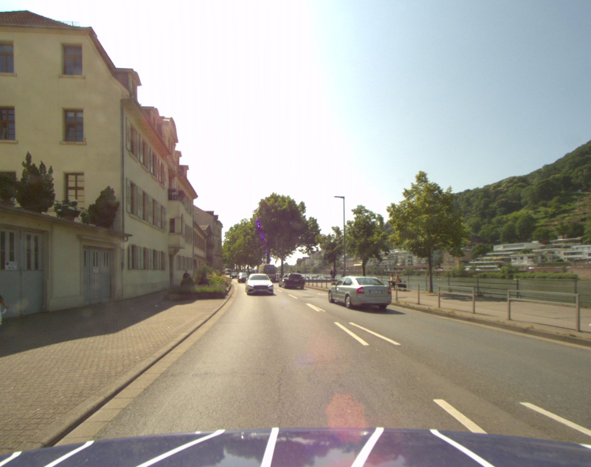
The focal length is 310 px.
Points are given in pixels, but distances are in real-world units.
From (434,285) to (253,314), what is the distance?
48.2 ft

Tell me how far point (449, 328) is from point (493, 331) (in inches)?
56.7

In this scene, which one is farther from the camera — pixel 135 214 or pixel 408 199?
pixel 408 199

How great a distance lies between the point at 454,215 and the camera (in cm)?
1992

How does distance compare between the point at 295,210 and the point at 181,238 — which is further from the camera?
the point at 295,210

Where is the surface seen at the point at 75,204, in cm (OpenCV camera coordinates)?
(-989, -130, 1356)

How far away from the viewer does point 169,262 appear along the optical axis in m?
26.6

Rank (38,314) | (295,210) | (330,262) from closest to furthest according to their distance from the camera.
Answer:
(38,314), (330,262), (295,210)

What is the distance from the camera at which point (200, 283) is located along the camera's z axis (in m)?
19.3

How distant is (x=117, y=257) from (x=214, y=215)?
196 ft

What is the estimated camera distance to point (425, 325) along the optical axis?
11.2 metres

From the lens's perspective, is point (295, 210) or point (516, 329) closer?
point (516, 329)

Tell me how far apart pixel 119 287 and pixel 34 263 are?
504 centimetres

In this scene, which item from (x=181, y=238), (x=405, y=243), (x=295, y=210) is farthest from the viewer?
(x=295, y=210)

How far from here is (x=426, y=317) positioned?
12.4 metres

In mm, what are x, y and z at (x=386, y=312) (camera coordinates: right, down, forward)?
(3612, 3155, 12183)

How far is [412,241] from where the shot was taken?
1954 centimetres

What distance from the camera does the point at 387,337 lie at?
835 cm

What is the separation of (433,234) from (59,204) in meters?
20.9

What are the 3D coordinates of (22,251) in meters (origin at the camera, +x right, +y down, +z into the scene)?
(-9.77, 0.64, 10.48)

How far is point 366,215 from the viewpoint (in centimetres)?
3355

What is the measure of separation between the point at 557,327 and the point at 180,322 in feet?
38.6

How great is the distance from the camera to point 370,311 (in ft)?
40.0
